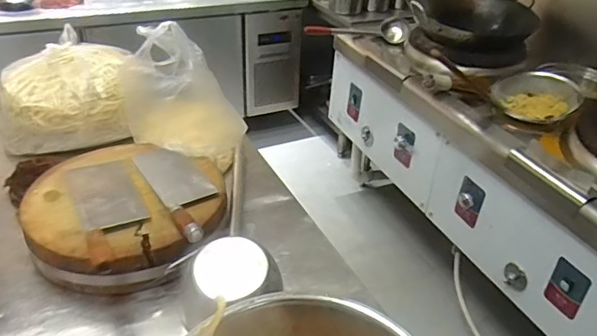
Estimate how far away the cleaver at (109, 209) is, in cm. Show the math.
Opposite edges: (74, 168), (107, 262)
Real size ≈ 18.2 cm
Size in pixels = sqrt((107 - 74)^2 + (262 - 168)^2) = 100 px
Focal length ≈ 500 px
Distance = focal length * real size / size in pixels = 500 * 18.2 / 100 = 91.0 cm
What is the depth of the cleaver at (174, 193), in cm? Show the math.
Opposite edges: (141, 153), (200, 239)
Real size ≈ 20.1 cm
Size in pixels = sqrt((200 - 141)^2 + (239 - 153)^2) = 104 px
Distance = focal length * real size / size in pixels = 500 * 20.1 / 104 = 96.6 cm
